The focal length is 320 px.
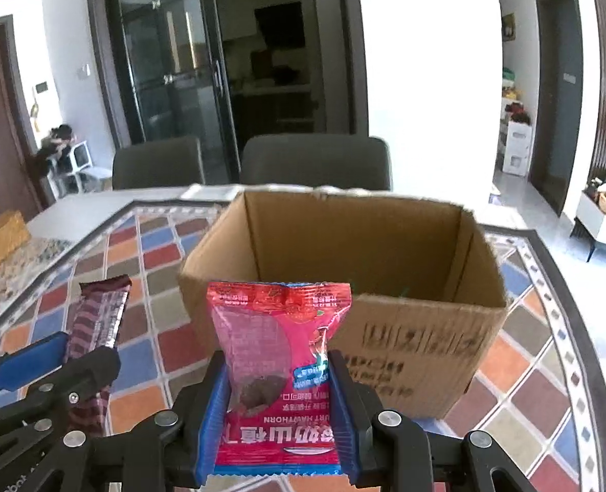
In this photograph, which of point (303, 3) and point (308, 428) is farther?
point (303, 3)

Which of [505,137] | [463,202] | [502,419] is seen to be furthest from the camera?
[505,137]

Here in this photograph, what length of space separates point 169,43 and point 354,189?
1.497 meters

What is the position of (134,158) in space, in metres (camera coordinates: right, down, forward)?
(-0.552, -0.307, 0.919)

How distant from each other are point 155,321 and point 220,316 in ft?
1.062

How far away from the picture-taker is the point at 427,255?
31.0 centimetres

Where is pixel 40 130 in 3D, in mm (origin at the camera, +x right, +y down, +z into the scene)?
(-1823, -894, 1552)

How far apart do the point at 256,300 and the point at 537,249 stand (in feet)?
1.891

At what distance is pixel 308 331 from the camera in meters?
0.109

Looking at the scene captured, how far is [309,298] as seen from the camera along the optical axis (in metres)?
0.113

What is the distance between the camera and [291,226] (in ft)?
1.094

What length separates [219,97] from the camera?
58.94 inches

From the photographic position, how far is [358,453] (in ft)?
0.216

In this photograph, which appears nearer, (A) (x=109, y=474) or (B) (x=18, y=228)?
(A) (x=109, y=474)

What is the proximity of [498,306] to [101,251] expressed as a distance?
660 mm

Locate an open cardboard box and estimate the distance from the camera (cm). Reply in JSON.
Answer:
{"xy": [400, 330], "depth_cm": 18.6}

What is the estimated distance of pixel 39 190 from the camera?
5.550 ft

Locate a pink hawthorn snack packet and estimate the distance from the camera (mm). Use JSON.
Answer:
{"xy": [277, 330], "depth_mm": 108}

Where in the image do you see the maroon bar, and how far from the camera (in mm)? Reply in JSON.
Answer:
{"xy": [96, 326], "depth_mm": 134}

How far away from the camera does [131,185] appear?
92.5 cm
